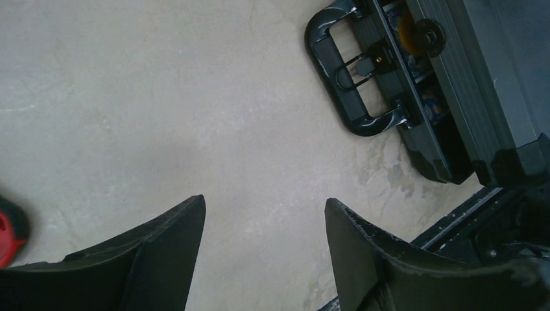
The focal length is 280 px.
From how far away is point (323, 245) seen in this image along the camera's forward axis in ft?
1.00

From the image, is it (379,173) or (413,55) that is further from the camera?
(379,173)

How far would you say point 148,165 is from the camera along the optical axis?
0.24 metres

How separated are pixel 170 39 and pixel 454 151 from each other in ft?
1.00

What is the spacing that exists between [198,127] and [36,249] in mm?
158

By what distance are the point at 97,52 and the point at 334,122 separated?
23.0 centimetres

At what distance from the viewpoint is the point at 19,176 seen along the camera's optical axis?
0.21 meters

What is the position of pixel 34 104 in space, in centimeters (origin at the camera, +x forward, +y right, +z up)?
(21.6, -19.0, 4.1)

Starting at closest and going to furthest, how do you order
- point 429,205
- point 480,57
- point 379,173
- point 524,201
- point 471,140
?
1. point 480,57
2. point 471,140
3. point 379,173
4. point 429,205
5. point 524,201

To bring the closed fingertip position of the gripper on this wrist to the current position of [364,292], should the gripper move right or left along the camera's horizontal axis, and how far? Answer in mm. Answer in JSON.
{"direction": "right", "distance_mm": 33}

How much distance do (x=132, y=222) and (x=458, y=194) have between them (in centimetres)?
39.3

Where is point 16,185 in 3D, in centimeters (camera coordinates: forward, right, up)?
(21.2, -20.1, -2.2)

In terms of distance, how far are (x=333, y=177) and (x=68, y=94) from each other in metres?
0.26

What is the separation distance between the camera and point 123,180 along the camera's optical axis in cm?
23.7

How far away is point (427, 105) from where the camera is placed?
281mm

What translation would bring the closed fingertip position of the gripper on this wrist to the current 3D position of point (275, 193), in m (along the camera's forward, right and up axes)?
(0.137, 0.004, -0.013)

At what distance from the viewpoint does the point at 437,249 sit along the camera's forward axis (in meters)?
0.36

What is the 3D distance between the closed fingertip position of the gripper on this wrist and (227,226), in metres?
0.13

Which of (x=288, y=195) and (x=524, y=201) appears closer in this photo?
(x=288, y=195)

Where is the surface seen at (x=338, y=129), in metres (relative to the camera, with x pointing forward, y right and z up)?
(0.309, 0.066, 0.030)

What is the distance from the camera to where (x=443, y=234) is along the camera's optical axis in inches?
14.25

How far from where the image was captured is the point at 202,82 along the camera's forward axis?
0.26 meters

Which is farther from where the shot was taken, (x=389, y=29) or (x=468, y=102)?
(x=389, y=29)

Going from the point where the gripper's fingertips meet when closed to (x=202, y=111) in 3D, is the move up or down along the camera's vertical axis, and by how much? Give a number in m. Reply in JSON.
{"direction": "up", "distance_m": 0.067}

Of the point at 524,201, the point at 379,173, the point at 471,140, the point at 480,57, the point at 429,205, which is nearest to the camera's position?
the point at 480,57

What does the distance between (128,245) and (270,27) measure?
10.07 inches

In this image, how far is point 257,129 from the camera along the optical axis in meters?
0.28
